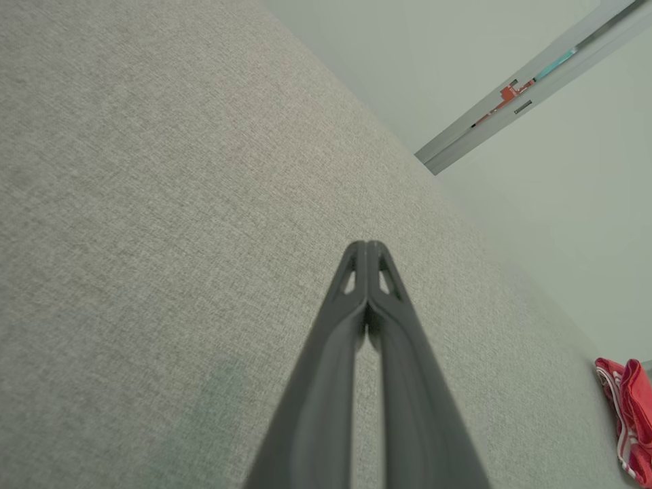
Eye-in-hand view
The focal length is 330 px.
Question: Is it the case that pixel (147, 373) is closer to the camera than pixel (195, 195)?
Answer: Yes

Question: Taking depth into account, what's the distance between pixel (1, 308) and pixel (147, 373)?
Answer: The distance from pixel (1, 308) to pixel (147, 373) is 5.5 cm.

Question: Which of these two is further from the camera: pixel (1, 308), pixel (202, 225)?
Answer: Between pixel (1, 308) and pixel (202, 225), the one lying at greater depth is pixel (202, 225).

Question: What is the distance between the camera and pixel (513, 108)?
Answer: Measured from the camera, pixel (513, 108) is 61.6 cm away.

Question: quick check: pixel (354, 320) or pixel (66, 432) closer to cam?
Answer: In the depth comparison of pixel (354, 320) and pixel (66, 432), the closer one is pixel (354, 320).

